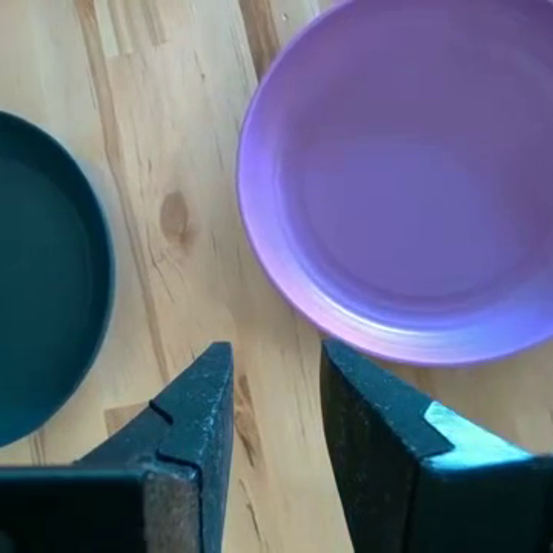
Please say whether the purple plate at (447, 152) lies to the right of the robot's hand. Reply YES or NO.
YES

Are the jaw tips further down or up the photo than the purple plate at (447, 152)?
down

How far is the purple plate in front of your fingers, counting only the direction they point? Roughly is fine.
0.18 m

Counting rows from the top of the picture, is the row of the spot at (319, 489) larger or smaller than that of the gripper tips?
larger

